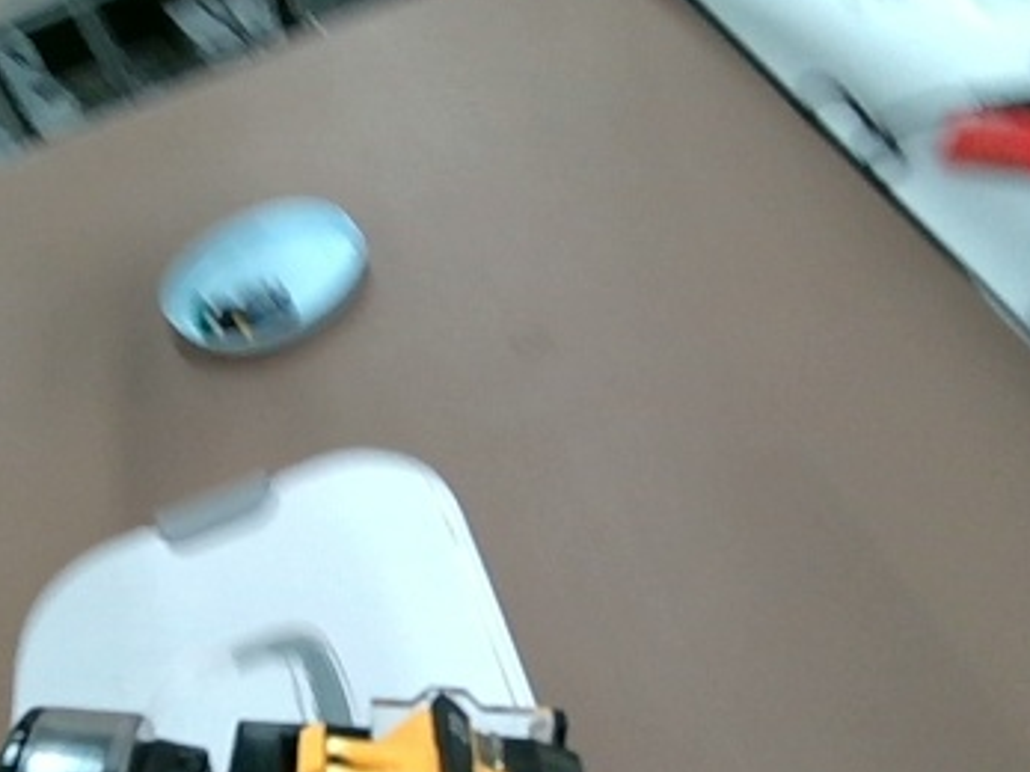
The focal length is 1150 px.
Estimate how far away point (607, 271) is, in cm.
90.8
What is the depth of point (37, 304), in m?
1.133
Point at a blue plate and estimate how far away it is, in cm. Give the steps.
Position in the image: (262, 280)
Opposite edges: (179, 336), (355, 219)
Apparent size = sqrt((355 - 179)**2 + (336 - 219)**2) = 211 px
True size ~ 19.2 cm
Depth = focal length * true size / apparent size = 1150 * 19.2 / 211 = 104.6 cm
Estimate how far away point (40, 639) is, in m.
0.591
